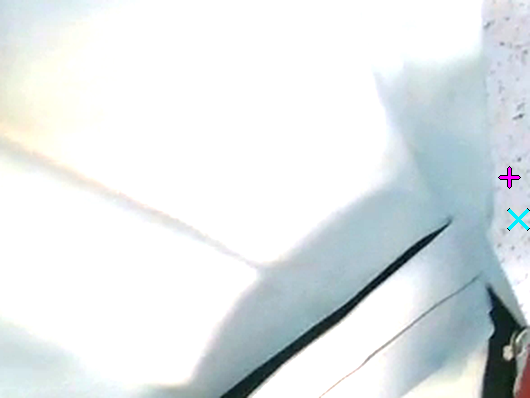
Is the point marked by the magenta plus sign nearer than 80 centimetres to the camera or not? Yes
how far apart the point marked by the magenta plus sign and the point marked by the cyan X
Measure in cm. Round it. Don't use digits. Two centimetres
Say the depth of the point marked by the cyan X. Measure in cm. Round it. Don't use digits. Thirty-five centimetres
